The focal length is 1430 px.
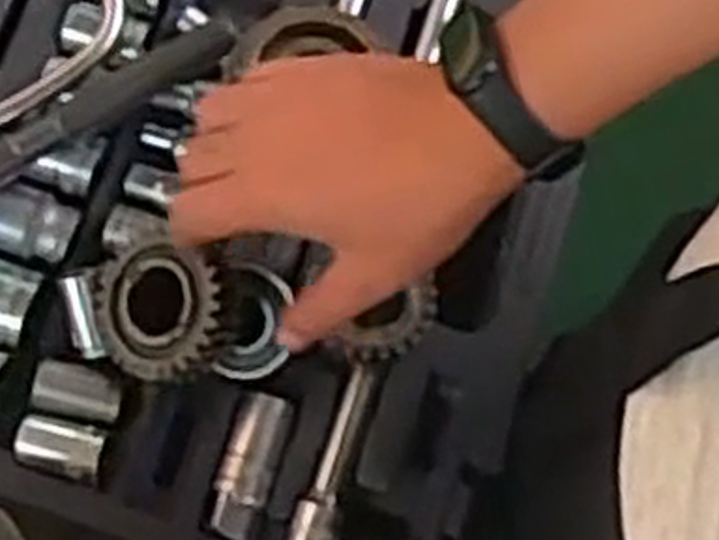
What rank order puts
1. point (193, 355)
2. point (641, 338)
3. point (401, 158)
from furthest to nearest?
point (193, 355) → point (401, 158) → point (641, 338)

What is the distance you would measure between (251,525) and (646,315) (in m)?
0.231

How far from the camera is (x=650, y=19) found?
0.475 meters

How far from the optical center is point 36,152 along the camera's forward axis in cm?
63.4

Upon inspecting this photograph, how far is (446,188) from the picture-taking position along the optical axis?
1.676 feet

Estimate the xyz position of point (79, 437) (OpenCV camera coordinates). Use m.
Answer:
(-0.123, 0.074, 0.621)

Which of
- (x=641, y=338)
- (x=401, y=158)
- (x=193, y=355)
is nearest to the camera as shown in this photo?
(x=641, y=338)

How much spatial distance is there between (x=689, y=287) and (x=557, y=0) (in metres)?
0.110

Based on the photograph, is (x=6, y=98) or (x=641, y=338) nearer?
(x=641, y=338)

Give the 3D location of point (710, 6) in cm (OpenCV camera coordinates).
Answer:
(11.3, -8.6, 47.1)

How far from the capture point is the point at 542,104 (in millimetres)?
494

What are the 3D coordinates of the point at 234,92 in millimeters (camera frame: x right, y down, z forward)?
(-49, -70, 561)

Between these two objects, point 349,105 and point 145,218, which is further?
point 145,218

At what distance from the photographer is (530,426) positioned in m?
0.608

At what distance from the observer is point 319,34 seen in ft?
2.078

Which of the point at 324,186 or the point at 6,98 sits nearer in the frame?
the point at 324,186

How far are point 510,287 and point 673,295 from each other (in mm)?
209

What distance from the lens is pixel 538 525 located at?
2.040ft

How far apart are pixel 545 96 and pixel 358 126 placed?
0.070 metres

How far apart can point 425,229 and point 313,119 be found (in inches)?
2.35

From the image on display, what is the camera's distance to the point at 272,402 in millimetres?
631

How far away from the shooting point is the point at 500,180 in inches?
20.10

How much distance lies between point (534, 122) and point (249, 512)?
0.224 m
